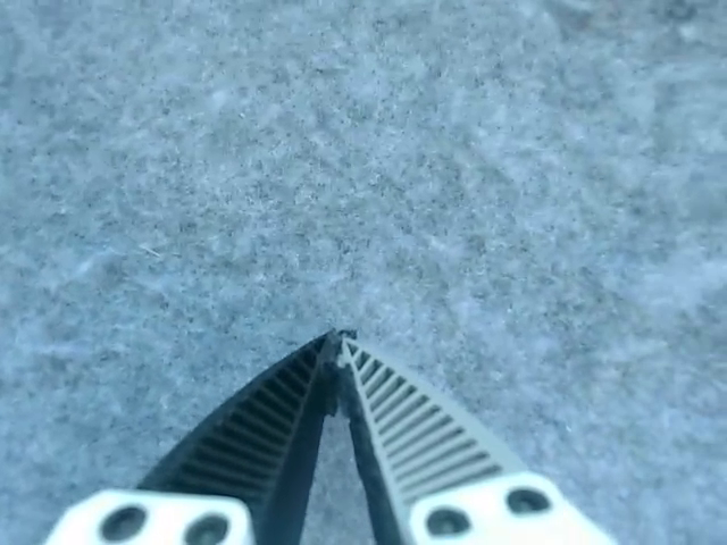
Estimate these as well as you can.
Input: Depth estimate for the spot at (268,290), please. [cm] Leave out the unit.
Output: 13.9
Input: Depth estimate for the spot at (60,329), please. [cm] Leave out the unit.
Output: 14.0
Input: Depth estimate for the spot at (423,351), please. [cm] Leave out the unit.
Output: 13.6
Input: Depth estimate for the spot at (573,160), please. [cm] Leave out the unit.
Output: 13.9
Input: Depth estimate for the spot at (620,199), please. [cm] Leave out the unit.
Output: 13.8
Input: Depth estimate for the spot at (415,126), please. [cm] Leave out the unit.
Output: 14.2
